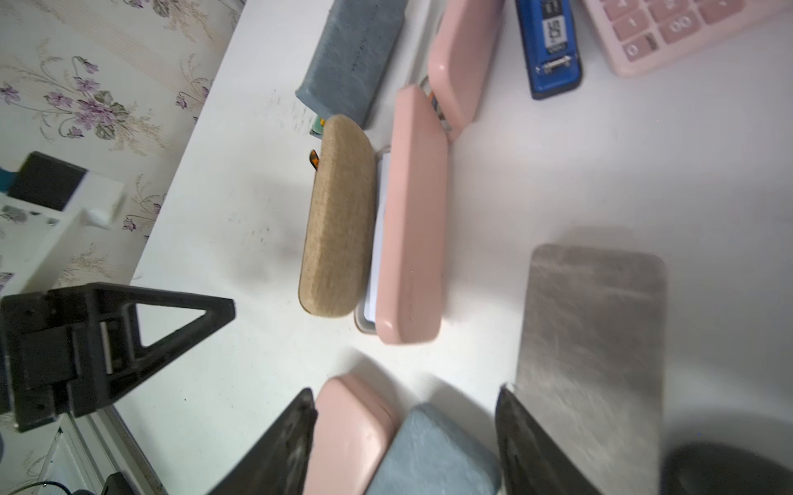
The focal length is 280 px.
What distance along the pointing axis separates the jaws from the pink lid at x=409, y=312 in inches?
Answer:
2.8
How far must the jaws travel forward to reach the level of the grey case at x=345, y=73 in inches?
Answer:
9.6
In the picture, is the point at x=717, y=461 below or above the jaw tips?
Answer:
below
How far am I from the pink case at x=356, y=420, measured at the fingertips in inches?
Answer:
5.0
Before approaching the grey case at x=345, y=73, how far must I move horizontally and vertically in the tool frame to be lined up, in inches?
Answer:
2.0 to the left and 4.2 up
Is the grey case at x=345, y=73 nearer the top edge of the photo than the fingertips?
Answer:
yes
